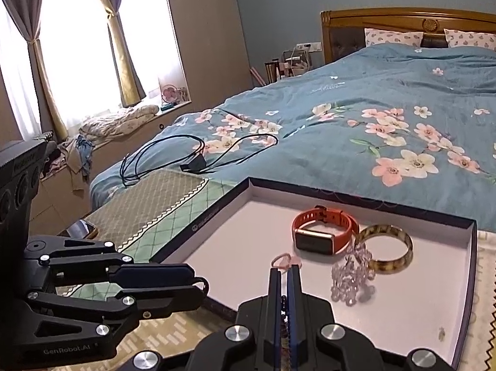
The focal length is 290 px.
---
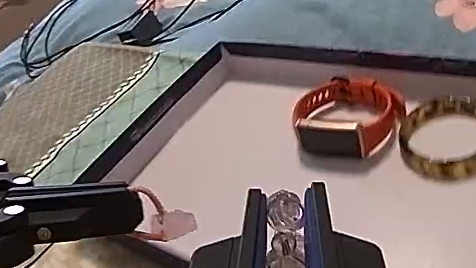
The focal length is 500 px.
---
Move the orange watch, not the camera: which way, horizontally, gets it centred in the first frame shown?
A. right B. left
B
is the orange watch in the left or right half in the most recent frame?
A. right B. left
A
